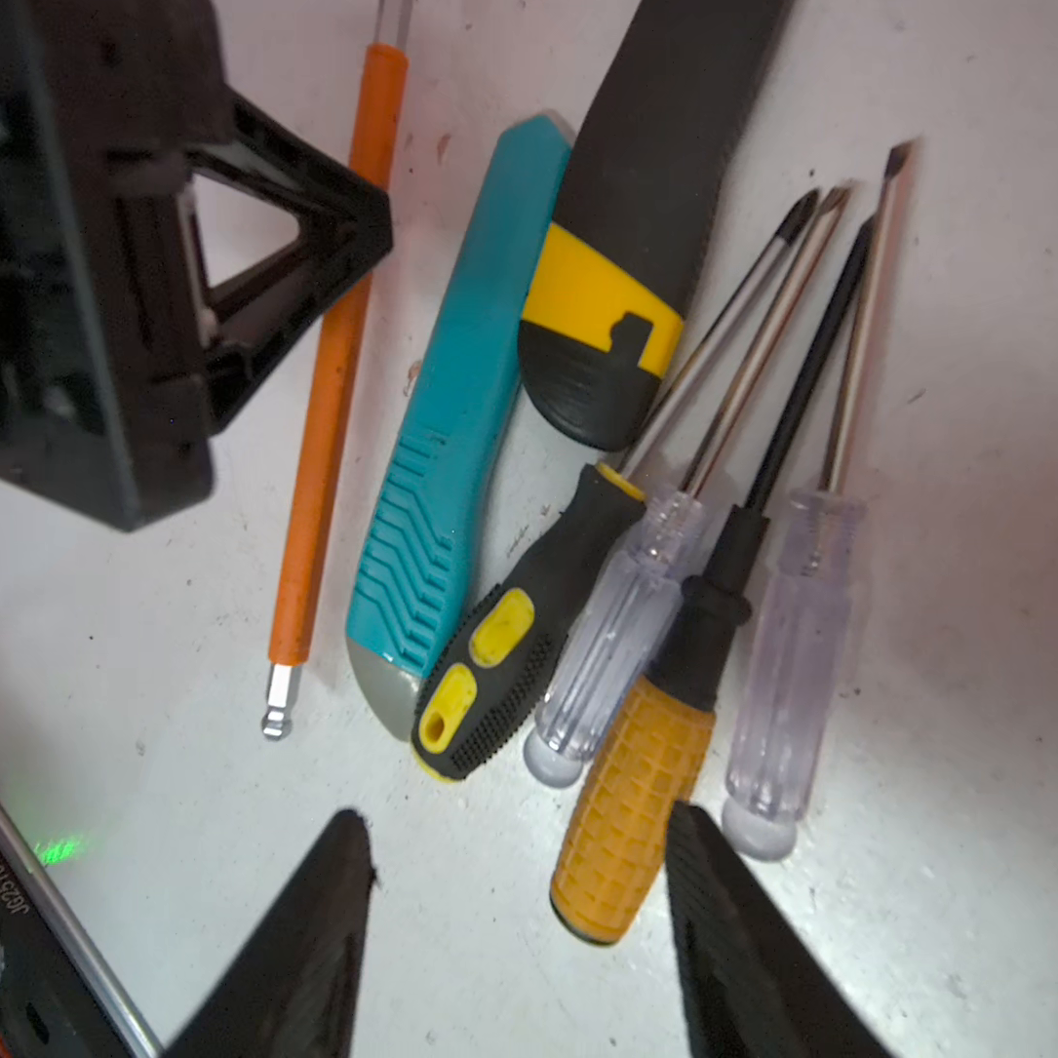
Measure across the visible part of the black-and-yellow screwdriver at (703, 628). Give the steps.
Physical size: about 16.2 cm
Endpoints: (576, 935), (873, 221)
Size in pixels = sqrt((873 - 576)^2 + (935 - 221)^2) = 773 px
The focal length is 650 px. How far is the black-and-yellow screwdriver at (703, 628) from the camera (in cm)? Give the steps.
Depth = focal length * physical size / size in pixels = 650 * 16.2 / 773 = 13.6 cm
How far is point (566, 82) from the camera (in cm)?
17.9
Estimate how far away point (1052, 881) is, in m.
0.128
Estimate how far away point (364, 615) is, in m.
0.182
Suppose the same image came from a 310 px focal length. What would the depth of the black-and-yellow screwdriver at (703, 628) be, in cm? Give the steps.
Depth = focal length * physical size / size in pixels = 310 * 16.2 / 773 = 6.5 cm
